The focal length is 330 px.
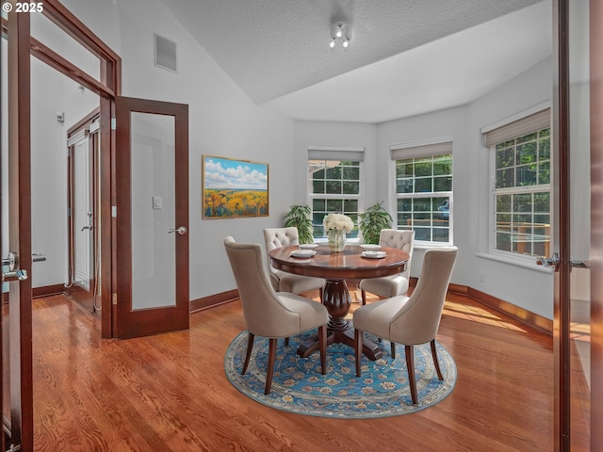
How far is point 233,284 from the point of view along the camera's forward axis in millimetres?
4152

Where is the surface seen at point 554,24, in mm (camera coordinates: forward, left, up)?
(1230, -943, 750)

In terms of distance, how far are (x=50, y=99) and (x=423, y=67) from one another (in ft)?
15.2

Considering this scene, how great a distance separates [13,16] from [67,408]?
196 cm

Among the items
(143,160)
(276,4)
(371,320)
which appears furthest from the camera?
(143,160)

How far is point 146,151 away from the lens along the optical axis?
3.03 m

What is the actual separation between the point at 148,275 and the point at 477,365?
2827mm

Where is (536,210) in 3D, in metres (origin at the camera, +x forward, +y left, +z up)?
(3.34, -2.38, 0.16)

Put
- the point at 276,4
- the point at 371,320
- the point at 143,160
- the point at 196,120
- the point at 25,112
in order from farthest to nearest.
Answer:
the point at 196,120, the point at 143,160, the point at 276,4, the point at 371,320, the point at 25,112

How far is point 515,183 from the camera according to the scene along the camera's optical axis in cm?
361

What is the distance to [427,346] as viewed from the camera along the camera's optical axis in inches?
107

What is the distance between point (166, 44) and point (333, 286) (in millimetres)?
2809

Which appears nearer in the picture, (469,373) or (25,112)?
(25,112)

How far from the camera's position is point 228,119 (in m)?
4.00

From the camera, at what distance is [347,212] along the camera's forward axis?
5215 mm

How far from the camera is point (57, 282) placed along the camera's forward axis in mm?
4453

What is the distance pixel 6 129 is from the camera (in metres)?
1.33

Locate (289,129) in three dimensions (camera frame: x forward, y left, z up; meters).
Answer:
(4.97, 0.18, 1.45)

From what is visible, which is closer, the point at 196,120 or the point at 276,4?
the point at 276,4

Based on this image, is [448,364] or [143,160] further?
[143,160]

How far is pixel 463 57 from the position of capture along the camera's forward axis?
3.04 metres

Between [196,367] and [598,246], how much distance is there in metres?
2.32

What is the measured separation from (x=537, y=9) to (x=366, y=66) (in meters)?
1.40
